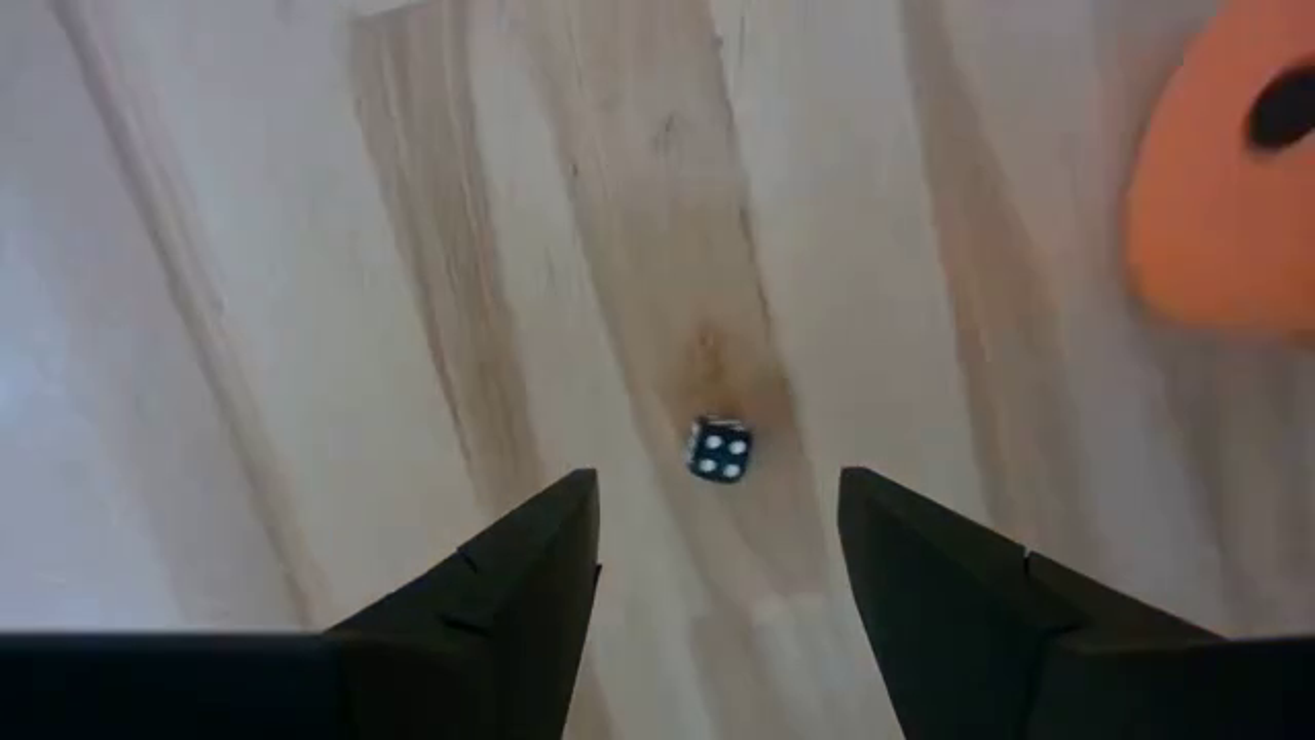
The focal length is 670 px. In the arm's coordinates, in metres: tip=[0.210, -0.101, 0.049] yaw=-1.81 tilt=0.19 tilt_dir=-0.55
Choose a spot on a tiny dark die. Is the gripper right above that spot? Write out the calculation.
Tiny dark die: pixel (718, 451)
Spot straight below the gripper: (691, 414)
Error right in the picture ≈ 0.006 m
Error up in the picture ≈ -0.007 m
Picture right, in the arm's axes = (cos(yaw), sin(yaw)) = (cos(-1.81), sin(-1.81)) = (-0.237, -0.972)
Picture up, in the arm's axes = (-sin(yaw), cos(yaw)) = (0.972, -0.237)
Move = error right × picture right + error up × picture up = 0.006 × (-0.237, -0.972) + (-0.007) × (0.972, -0.237) = (-0.008, -0.004) m
Target = tip + move = (0.210, -0.101) + (-0.008, -0.004) = (0.202, -0.105) m
Distance to move = √((-0.008)² + (-0.004)²) = 0.009 m
Lined up (within 0.02 m)? 0.009 < 0.02, so yes
